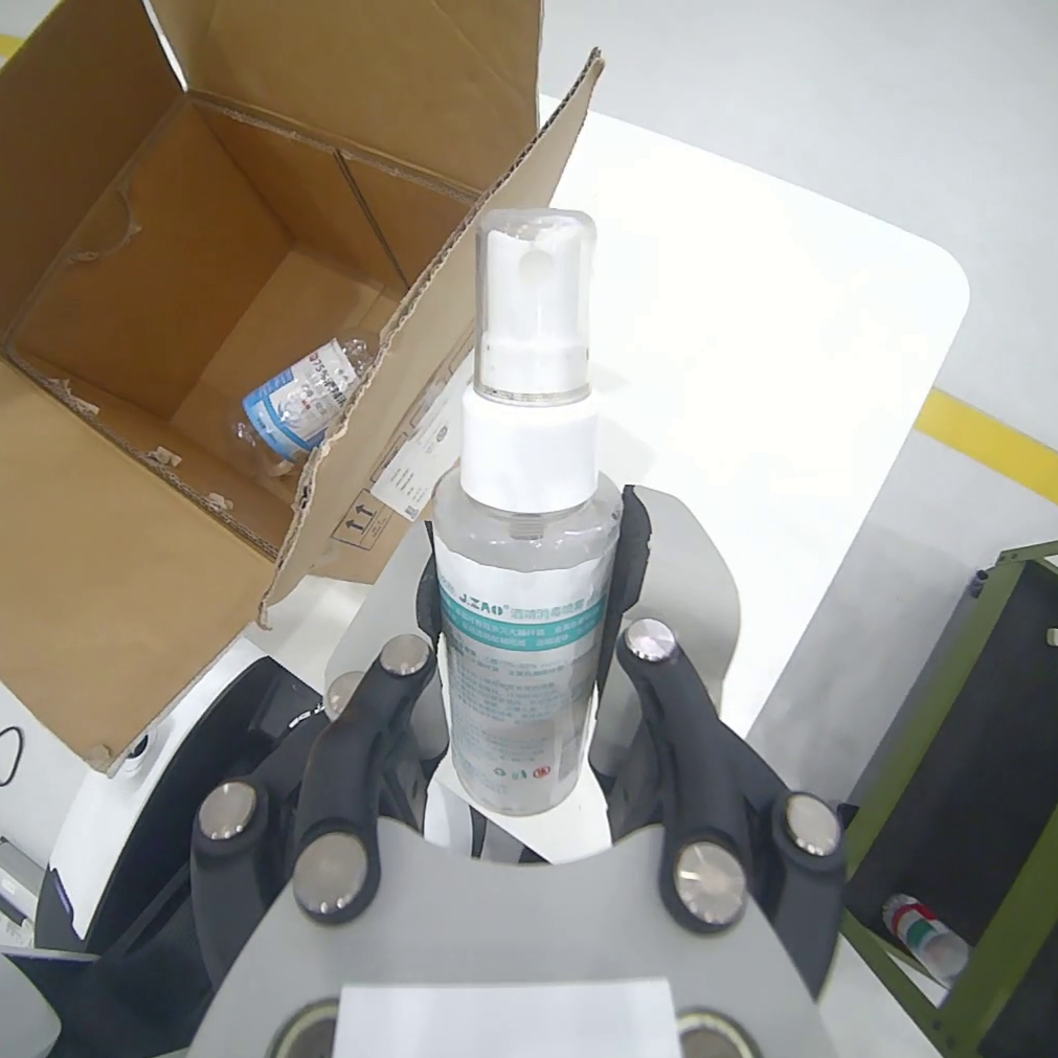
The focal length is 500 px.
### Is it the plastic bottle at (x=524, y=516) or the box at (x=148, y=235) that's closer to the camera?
plastic bottle

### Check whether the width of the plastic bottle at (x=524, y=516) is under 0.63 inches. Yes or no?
No.

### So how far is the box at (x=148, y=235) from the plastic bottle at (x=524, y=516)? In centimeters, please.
46.5

